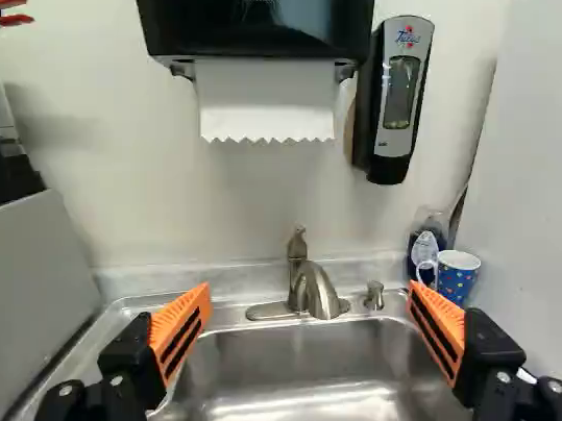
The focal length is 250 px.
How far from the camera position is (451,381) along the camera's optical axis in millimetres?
109

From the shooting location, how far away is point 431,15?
0.51 meters

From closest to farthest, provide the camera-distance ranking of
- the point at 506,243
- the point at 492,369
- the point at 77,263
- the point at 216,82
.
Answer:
the point at 492,369 < the point at 216,82 < the point at 506,243 < the point at 77,263

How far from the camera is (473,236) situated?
540 mm

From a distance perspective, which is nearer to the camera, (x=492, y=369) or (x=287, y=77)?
(x=492, y=369)

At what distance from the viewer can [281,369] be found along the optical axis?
0.59 m

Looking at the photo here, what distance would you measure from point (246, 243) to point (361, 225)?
1.031 ft

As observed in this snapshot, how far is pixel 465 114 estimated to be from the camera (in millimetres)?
566

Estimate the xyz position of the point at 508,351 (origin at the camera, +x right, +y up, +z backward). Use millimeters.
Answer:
(99, -61, -93)

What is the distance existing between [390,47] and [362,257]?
481 millimetres

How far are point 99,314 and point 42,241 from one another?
233mm

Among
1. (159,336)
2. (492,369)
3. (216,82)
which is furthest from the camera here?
(216,82)

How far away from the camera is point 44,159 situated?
59.9 cm

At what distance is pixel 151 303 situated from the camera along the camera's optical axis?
664 mm

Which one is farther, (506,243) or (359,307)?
(359,307)

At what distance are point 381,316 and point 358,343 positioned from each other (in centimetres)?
8.9

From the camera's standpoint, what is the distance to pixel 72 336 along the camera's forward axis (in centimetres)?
56.2

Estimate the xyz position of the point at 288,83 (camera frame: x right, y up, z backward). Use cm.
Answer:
(1.2, 18.7, -38.6)

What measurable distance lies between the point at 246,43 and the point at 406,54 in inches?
11.69

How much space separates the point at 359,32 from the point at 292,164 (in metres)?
0.31

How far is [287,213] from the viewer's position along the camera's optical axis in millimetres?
647

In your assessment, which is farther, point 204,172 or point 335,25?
point 204,172

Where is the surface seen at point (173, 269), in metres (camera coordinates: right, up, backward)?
(-0.279, -0.157, -0.673)
